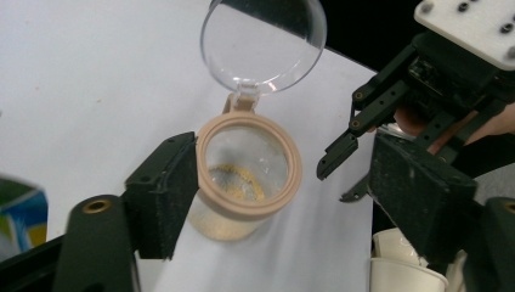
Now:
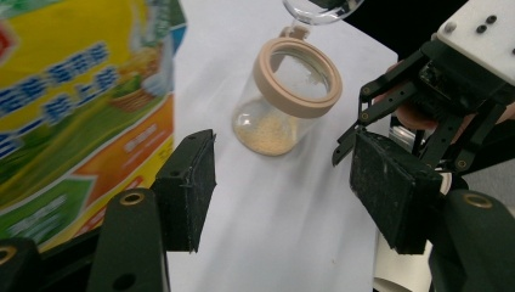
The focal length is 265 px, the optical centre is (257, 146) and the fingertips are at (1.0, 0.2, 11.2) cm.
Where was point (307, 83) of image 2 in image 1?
[265, 165]
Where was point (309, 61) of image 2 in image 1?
[263, 135]
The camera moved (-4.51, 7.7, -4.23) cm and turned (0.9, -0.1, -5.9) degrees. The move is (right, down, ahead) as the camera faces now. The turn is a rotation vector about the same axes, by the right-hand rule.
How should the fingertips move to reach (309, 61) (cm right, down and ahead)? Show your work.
In image 1: (263, 135)
Lens distortion: small
With the camera's turn undone = (263, 135) rotated by (-0.9, 0.1, 5.9) degrees = (264, 140)
Shift in y = 140 − 61 = 79 px
Pixels from centre = 140 − 146 = -6 px
Depth = (focal length × move down − pixels from centre × move ahead) ÷ shift = (265 × 7.7 − (-6) × (-4.23)) ÷ 79 = (2040.5 − 25.38) ÷ 79 = 2015.12 ÷ 79 = 25.5 cm
Right of the camera = (x − centre x) × depth ÷ focal length = (309 − 257) × 25.5 ÷ 265 = 5.0 cm
Down from the camera = (y − centre y) × depth ÷ focal length = (61 − 146) × 25.5 ÷ 265 = -8.2 cm
From the fingertips = (right, down, depth) − fingertips = (5.0, -8.2, 25.5) − (1.0, 0.2, 11.2) = (4.0, -8.4, 14.3) cm
Would closing now pinch that exact spot? no
